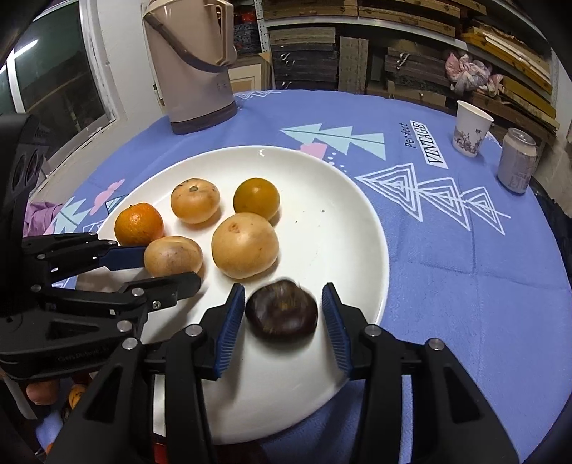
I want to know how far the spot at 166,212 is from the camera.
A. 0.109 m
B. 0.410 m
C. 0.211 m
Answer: C
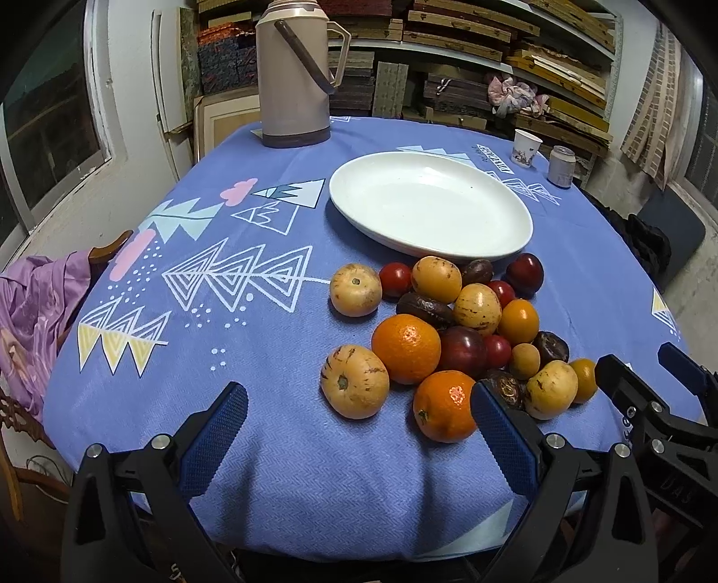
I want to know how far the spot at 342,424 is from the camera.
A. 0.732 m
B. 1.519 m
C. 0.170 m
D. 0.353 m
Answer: C
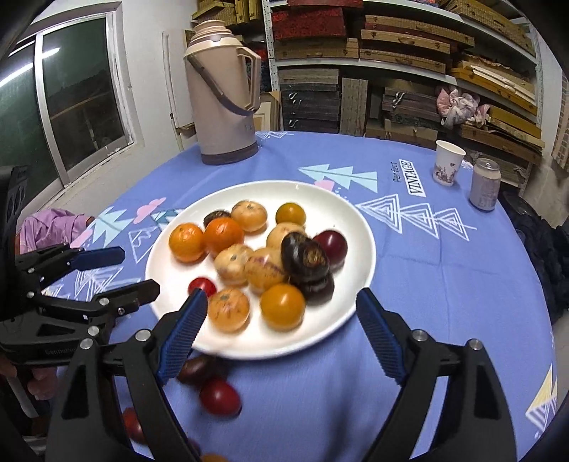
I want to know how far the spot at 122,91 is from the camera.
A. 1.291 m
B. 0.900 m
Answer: B
